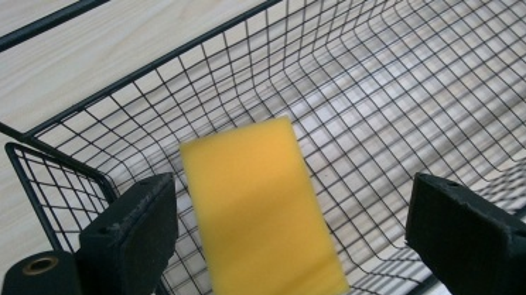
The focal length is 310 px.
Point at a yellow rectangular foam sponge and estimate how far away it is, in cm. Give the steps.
Pixel: (275, 270)
Edges: (201, 239), (317, 202)
Apparent size = √((317 - 201)² + (239 - 202)²) = 122 px
True size ≈ 6.6 cm
Depth = focal length · true size / apparent size = 310 · 6.6 / 122 = 16.8 cm
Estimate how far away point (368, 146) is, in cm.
21.4
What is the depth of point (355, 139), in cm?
21.5
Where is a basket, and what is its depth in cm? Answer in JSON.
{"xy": [415, 85], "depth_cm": 22.4}
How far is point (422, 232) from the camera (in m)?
0.087
